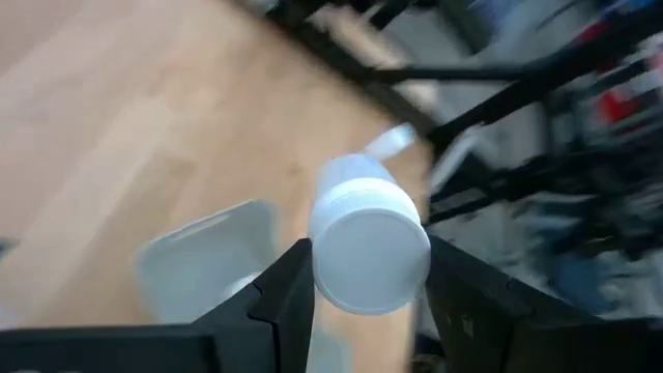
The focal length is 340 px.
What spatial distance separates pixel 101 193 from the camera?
1.106 feet

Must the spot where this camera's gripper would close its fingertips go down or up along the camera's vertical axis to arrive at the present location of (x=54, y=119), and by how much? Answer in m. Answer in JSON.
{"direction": "up", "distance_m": 0.090}

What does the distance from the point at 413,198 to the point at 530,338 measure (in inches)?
23.20

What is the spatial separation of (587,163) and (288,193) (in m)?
0.64

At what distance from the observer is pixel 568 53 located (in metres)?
0.51

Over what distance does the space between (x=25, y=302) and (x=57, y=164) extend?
12.8 centimetres

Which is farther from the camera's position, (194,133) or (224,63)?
(224,63)

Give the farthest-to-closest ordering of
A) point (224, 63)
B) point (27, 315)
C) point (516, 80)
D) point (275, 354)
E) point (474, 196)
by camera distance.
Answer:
1. point (474, 196)
2. point (516, 80)
3. point (224, 63)
4. point (27, 315)
5. point (275, 354)

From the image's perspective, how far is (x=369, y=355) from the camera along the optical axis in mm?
453

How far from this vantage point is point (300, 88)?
1.825 feet

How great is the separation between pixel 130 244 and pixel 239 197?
0.432 ft

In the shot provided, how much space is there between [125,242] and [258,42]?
36.2 cm

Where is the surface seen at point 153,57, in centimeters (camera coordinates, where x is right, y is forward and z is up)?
(-22.8, 42.1, 16.8)

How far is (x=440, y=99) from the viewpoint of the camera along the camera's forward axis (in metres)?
0.79

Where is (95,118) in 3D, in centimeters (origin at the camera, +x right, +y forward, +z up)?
(-25.6, 35.7, 7.7)

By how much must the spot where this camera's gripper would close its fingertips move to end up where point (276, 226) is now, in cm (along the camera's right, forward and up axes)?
(-7.1, 24.5, -1.9)

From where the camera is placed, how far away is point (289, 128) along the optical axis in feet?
1.68

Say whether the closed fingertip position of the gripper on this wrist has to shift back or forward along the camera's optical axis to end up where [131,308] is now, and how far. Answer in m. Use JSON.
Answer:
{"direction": "forward", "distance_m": 0.208}

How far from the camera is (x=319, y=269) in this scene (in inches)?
3.95

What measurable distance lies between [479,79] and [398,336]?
0.45 metres

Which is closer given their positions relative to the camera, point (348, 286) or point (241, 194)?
point (348, 286)

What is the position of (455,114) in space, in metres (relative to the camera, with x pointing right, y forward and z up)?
(0.246, 0.680, 0.153)

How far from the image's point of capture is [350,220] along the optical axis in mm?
99

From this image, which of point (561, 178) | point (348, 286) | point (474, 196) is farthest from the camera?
point (474, 196)

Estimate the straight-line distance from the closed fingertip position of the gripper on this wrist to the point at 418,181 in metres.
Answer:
0.57

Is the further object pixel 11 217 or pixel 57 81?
pixel 57 81

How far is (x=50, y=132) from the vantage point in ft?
1.08
